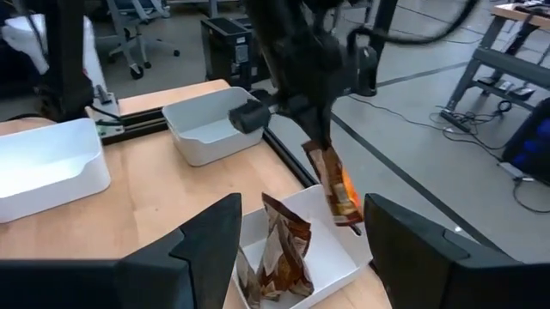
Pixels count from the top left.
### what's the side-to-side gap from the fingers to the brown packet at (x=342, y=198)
Right by 2.8 inches.

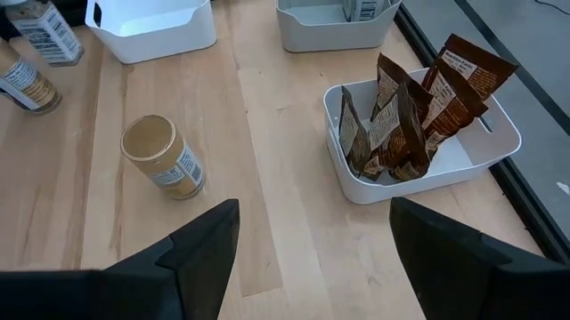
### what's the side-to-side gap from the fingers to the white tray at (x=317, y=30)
Right by 1.5 inches.

